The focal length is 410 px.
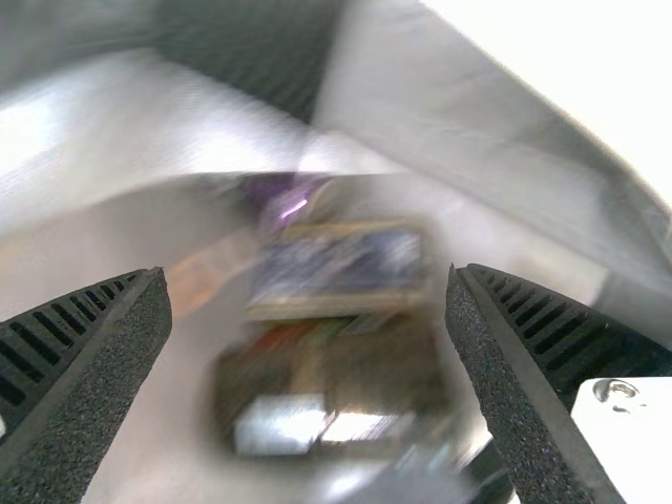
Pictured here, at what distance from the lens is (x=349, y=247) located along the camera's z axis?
234 millimetres

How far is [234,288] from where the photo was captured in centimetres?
26.5

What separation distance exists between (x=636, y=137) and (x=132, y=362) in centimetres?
33.2

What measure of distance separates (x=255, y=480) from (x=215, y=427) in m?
0.031

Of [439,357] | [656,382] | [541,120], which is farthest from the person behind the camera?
[541,120]

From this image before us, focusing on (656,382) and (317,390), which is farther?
(317,390)

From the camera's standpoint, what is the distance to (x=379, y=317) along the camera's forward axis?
0.203m

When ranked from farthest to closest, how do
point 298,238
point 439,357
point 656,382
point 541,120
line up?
point 541,120 → point 298,238 → point 439,357 → point 656,382

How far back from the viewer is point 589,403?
0.062 meters

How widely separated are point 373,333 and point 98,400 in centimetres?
13.4

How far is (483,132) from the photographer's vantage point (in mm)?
306

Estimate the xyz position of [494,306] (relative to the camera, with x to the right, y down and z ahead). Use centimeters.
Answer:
(3.6, 1.2, 9.3)

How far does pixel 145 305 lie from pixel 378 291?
0.135 meters

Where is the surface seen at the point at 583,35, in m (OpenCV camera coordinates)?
(0.177, -0.155, 0.293)

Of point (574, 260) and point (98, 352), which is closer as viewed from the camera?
point (98, 352)

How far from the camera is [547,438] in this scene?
0.061 meters

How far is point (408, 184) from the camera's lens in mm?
297

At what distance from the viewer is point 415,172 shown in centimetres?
30.0

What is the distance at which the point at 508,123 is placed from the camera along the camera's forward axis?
0.305 m

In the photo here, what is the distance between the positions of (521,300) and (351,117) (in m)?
0.260

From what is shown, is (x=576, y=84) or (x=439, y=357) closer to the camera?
(x=439, y=357)

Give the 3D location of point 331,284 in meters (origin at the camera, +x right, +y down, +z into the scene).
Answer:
(-0.003, 0.018, 0.224)

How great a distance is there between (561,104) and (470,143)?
0.073 metres
